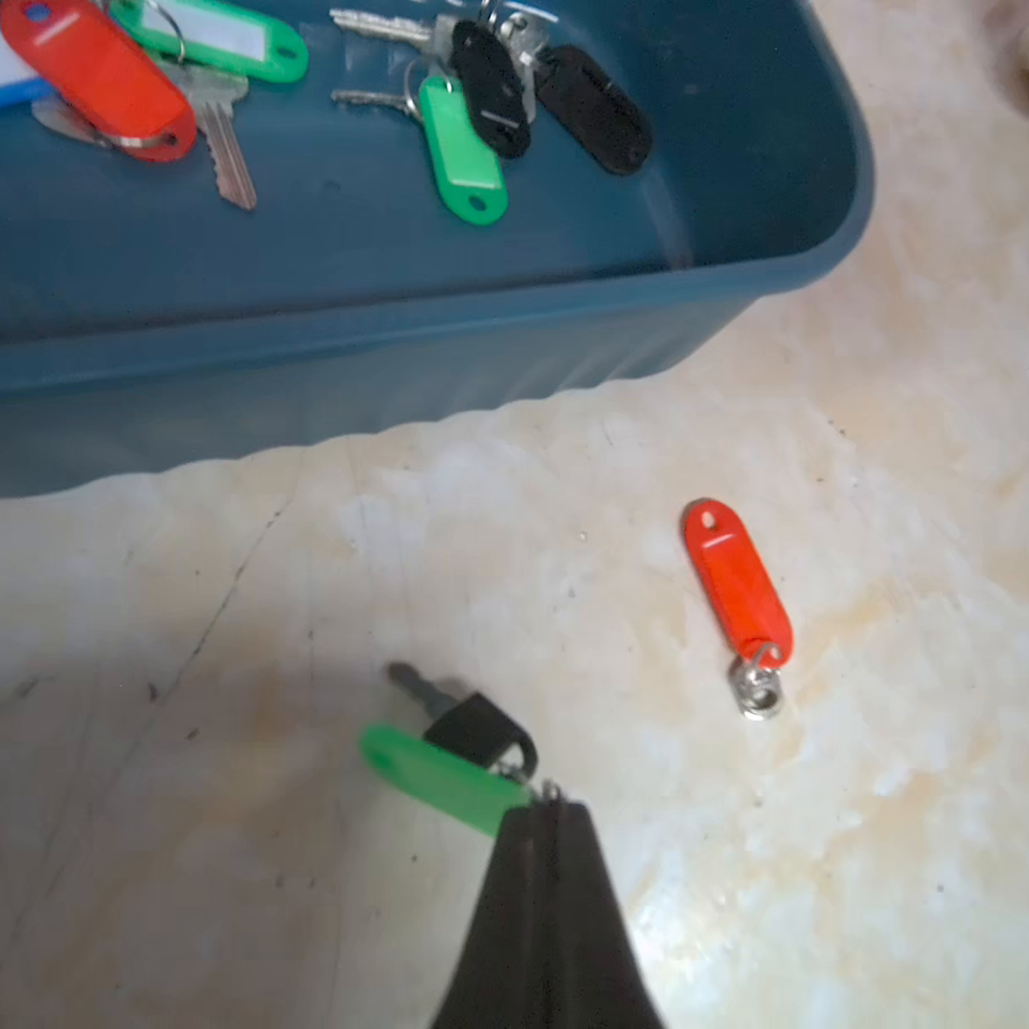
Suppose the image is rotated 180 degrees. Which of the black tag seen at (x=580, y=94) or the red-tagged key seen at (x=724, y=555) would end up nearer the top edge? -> The red-tagged key
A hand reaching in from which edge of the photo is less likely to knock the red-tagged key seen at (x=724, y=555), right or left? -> Left
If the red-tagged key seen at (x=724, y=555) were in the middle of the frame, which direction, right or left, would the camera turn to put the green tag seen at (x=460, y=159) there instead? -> Left
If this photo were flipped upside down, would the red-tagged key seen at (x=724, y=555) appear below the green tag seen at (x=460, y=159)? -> No
